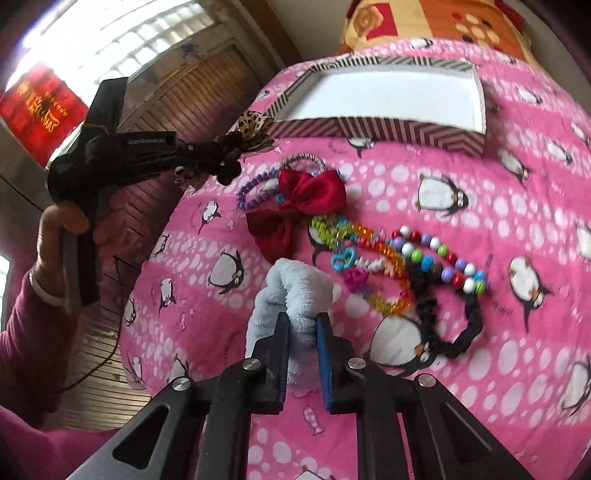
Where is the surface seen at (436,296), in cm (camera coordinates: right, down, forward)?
(10.3, 2.6, 14.5)

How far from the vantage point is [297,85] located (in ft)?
1.131

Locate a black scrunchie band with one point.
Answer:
(458, 332)

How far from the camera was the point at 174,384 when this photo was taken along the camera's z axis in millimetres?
64

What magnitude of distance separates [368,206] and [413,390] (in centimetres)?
17.3

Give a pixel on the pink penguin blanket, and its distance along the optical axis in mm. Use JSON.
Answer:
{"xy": [461, 166], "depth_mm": 174}

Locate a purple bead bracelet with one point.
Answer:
(255, 188)

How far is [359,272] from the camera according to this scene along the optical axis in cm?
17.3

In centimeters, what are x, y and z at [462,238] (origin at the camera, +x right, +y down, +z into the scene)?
(13.6, -1.9, 15.1)

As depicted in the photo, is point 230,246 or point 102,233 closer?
point 102,233

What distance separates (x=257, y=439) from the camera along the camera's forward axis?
148 millimetres

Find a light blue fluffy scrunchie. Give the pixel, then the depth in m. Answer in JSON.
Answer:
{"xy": [291, 291], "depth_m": 0.126}

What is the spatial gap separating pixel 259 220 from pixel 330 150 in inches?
5.26

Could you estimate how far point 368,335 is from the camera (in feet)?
0.516

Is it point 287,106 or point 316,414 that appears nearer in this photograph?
point 316,414

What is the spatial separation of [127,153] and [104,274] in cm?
44.6

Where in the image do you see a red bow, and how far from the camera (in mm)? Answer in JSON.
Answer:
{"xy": [306, 199], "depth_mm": 219}

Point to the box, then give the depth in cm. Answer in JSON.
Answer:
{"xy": [388, 131], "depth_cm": 21.5}

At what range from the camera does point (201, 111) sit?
1.589ft

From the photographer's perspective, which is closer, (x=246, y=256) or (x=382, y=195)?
(x=382, y=195)

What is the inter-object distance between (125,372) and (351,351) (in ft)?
1.285

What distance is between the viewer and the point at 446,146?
18.6 cm

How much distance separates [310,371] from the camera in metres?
0.121
